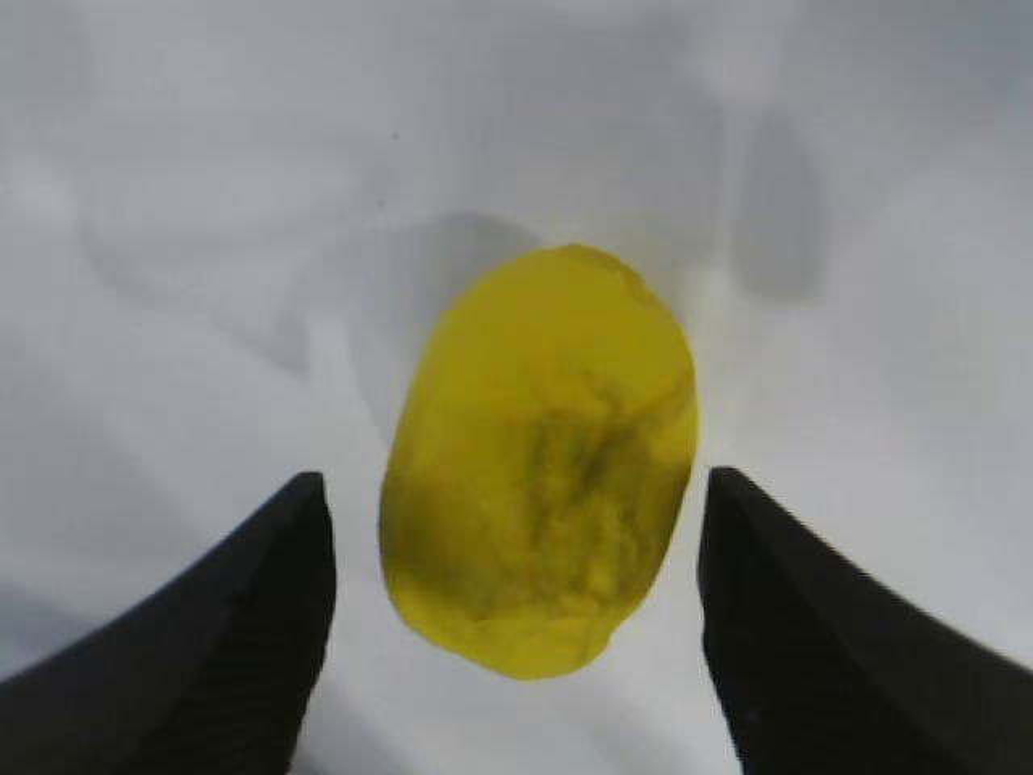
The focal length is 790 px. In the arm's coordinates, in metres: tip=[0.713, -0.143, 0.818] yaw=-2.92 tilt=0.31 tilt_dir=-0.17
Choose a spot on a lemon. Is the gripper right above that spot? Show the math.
Lemon: pixel (539, 486)
Going straight down, the gripper lands at: (512, 524)
Offset right in the picture ≈ 0.005 m
Offset up in the picture ≈ 0.010 m
Picture right, in the arm's axes = (cos(yaw), sin(yaw)) = (cos(-2.92), sin(-2.92)) = (-0.976, -0.220)
Picture up, in the arm's axes = (-sin(yaw), cos(yaw)) = (0.220, -0.976)
Move = offset right × picture right + offset up × picture up = 0.005 × (-0.976, -0.220) + 0.010 × (0.220, -0.976) = (-0.003, -0.011) m
Goal = tip + move = (0.713, -0.143) + (-0.003, -0.011) = (0.710, -0.154) m
Length of the move = √((-0.003)² + (-0.011)²) = 0.011 m
Lined up (within 0.02 m)? 0.011 < 0.02, so yes
